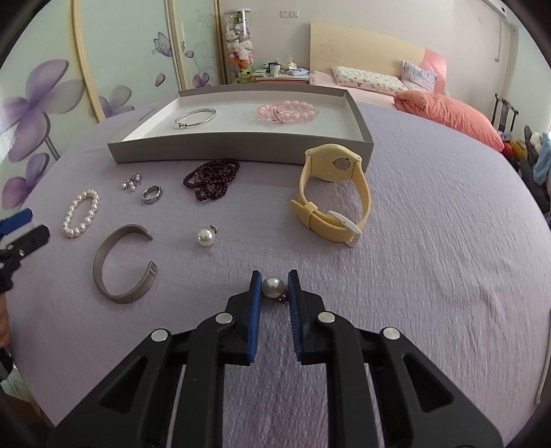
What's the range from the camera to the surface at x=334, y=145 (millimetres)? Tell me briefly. Close to 154 millimetres.
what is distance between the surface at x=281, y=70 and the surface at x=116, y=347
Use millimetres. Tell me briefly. Around 2122 millimetres, point to point.
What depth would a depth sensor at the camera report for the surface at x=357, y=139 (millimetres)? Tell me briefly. 220 millimetres from the camera.
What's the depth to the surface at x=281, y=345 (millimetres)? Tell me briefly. The surface at x=281, y=345 sits about 104 millimetres away.
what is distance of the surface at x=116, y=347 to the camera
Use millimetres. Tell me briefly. Its depth is about 95 millimetres.
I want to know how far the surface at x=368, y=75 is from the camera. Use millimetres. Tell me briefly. Its depth is about 1381 millimetres.
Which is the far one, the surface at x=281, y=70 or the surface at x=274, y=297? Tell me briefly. The surface at x=281, y=70 is the farther one.
